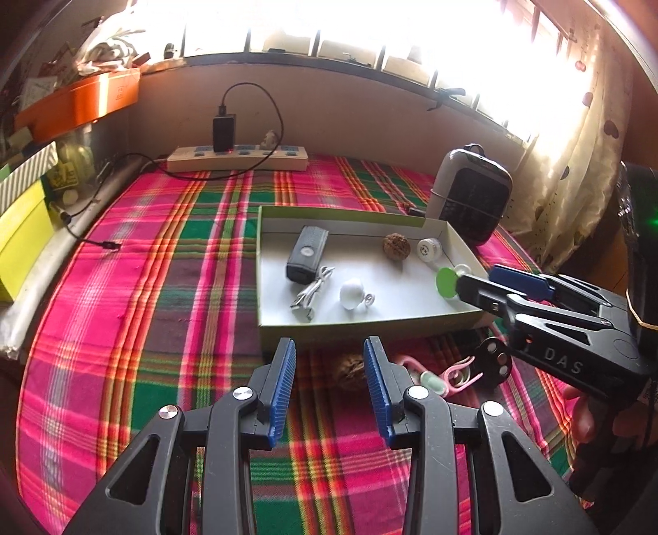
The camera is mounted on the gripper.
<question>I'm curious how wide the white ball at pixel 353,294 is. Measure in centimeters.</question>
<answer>about 2.1cm</answer>
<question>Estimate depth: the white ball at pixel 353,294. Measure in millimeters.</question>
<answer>about 206mm</answer>
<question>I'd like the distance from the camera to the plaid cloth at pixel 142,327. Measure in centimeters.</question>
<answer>about 16.4cm</answer>
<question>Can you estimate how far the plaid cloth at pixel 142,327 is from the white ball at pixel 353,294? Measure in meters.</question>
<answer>about 0.179m</answer>
